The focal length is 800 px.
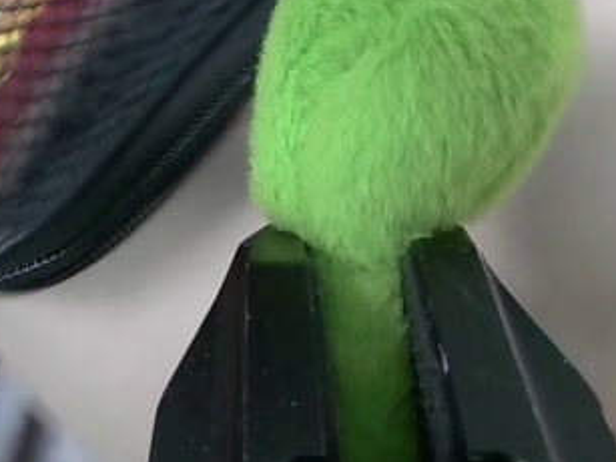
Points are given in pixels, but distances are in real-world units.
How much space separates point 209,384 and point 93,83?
8.4 cm

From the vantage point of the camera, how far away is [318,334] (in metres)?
0.071

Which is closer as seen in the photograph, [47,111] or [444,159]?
[444,159]

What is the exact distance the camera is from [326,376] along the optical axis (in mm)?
68

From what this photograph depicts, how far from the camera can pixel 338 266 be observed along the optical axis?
3.25 inches

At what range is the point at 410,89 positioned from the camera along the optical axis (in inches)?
3.14

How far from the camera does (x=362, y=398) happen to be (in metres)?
0.077

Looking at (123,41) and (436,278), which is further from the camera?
(123,41)

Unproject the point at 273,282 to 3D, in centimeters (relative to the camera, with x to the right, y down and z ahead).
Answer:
(-0.3, 0.5, 7.7)

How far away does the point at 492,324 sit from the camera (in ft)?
0.237

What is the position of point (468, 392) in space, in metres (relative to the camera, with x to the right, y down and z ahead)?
(0.013, 0.013, 0.066)

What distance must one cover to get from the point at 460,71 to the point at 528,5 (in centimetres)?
1.1

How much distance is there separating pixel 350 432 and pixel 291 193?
0.083 feet

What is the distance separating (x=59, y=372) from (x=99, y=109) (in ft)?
0.190

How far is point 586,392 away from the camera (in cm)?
7.0

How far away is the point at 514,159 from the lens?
0.084 metres

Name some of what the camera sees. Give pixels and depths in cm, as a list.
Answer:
- green zipper tag (412, 69): 8.0 cm
